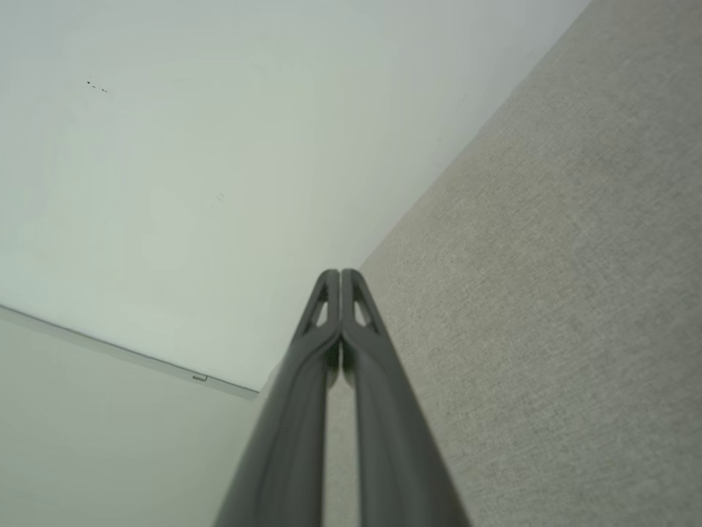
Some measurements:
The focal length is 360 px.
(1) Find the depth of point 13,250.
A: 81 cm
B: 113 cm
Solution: A
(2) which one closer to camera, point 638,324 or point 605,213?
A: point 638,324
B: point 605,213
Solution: A
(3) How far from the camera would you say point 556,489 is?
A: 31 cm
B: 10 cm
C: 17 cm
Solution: C
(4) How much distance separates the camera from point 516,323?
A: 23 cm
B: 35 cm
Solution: A
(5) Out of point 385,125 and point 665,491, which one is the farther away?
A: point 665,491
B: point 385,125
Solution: B
